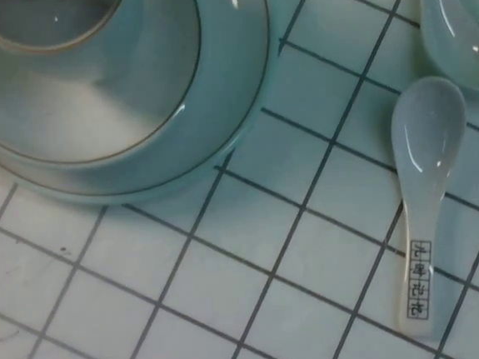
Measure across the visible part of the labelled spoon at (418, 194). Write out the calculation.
Physical span ≈ 13.3 cm
Endpoints: (399, 329), (435, 78)
Span in pixels = √((435 − 399)² + (329 − 78)²) = 254 px
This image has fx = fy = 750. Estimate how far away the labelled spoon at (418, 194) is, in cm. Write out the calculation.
Distance from the camera = focal length × physical span ÷ span in pixels = 750 × 13.3 ÷ 254 = 39.3 cm
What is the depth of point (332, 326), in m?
0.40
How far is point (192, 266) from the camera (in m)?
0.40
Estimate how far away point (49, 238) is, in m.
0.40
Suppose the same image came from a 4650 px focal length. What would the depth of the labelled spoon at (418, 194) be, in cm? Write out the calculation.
Distance from the camera = focal length × physical span ÷ span in pixels = 4650 × 13.3 ÷ 254 = 243.5 cm
